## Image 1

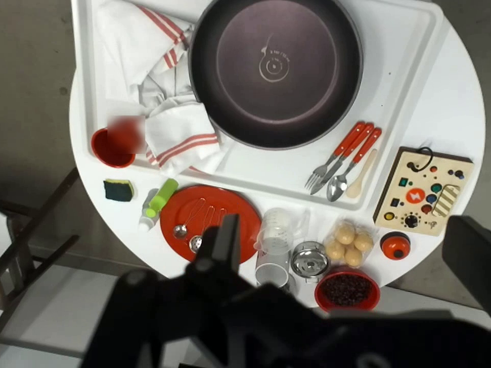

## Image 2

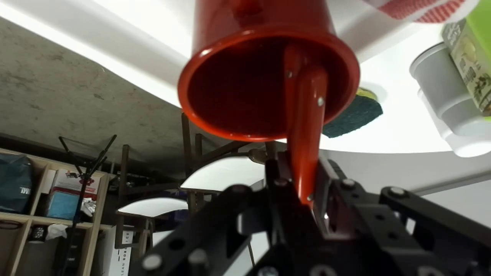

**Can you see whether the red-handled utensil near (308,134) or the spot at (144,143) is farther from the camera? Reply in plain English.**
The farther one is the spot at (144,143).

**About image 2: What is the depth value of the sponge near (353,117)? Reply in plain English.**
0.279 m from the camera.

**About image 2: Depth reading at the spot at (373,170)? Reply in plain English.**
1.218 m.

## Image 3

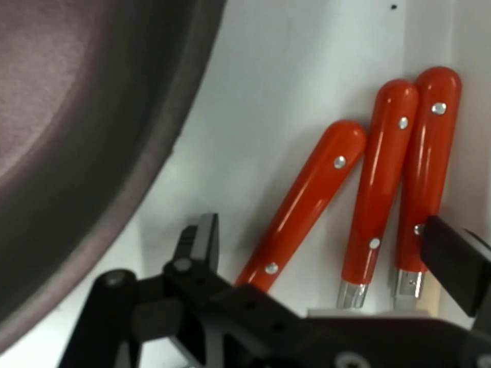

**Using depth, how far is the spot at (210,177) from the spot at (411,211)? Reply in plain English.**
Looks like 0.084 m.

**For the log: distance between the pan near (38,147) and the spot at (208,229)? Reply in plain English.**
Around 0.071 m.

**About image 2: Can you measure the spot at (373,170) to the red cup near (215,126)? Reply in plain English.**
I'd say 1.209 m.

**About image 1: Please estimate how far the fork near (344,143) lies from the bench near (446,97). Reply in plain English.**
About 0.210 m, straight-line.

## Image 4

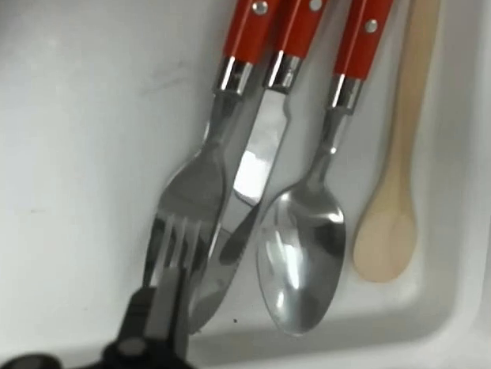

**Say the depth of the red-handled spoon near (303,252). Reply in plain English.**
It's roughly 0.243 m from the lens.

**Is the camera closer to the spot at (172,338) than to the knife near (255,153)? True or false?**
true

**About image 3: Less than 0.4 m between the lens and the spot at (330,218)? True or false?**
true

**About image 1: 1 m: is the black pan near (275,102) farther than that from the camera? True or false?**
false

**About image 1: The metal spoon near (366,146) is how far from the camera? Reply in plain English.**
Maybe 0.761 m.

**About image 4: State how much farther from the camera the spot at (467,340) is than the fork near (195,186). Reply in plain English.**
The spot at (467,340) sits 0.053 m further back.

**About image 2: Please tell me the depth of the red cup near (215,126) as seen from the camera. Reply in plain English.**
Looks like 0.165 m.

